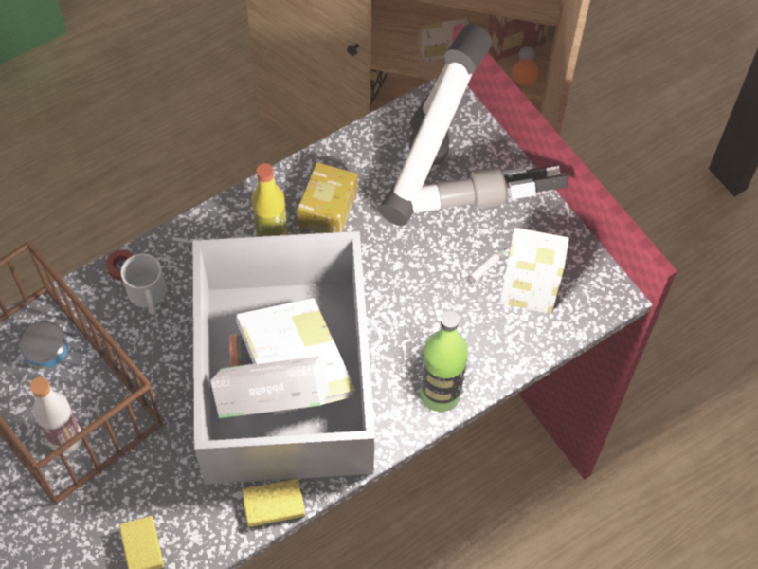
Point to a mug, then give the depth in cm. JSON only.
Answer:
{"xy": [144, 281], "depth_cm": 261.0}

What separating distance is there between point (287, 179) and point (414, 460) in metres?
1.00

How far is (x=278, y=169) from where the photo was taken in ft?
8.99

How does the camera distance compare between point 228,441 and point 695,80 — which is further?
point 695,80

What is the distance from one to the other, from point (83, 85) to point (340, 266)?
1707 mm

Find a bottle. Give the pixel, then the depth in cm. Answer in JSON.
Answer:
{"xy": [443, 366], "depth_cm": 232.7}

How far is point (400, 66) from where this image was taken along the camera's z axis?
3.63m

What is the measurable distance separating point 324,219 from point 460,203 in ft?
0.86

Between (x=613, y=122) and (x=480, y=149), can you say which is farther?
(x=613, y=122)

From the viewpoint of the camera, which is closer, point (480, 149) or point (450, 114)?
point (450, 114)

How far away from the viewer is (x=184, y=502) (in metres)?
2.41

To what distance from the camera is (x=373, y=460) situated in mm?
2378

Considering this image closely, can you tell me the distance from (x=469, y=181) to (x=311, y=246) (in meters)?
0.33

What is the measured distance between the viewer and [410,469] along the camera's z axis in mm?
3429

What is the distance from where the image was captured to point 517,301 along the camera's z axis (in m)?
2.58

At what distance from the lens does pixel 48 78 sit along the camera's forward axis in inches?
156.94

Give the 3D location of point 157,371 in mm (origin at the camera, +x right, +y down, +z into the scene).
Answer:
(-408, 160, 2526)

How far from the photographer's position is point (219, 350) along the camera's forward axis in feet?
8.35

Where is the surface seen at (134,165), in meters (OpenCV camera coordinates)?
(-0.688, -0.334, 3.847)
